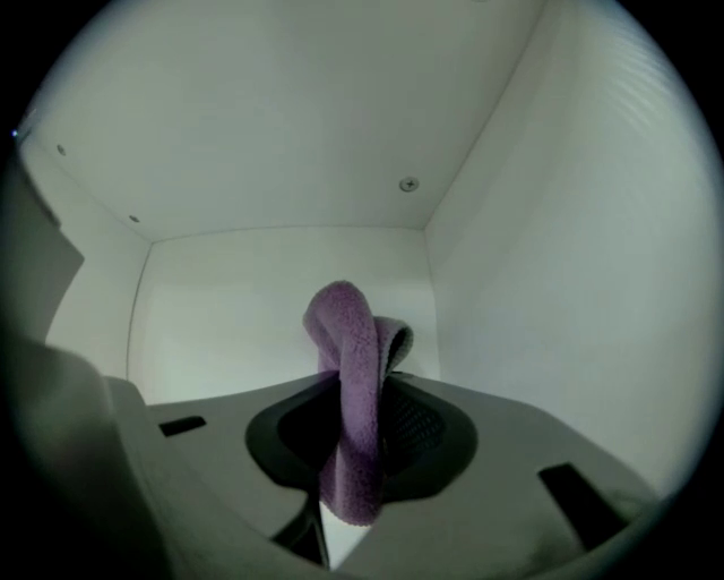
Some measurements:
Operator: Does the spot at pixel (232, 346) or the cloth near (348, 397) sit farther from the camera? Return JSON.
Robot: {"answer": "spot at pixel (232, 346)"}
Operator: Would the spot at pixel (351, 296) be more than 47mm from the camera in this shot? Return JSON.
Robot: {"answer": true}
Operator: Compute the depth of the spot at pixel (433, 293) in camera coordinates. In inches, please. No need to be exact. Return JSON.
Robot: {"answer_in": 6}
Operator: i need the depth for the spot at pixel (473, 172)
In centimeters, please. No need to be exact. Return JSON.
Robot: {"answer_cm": 9}
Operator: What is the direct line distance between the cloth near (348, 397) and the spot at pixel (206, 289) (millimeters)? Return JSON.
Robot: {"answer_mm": 179}
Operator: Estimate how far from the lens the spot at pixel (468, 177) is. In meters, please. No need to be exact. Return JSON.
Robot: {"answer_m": 0.09}
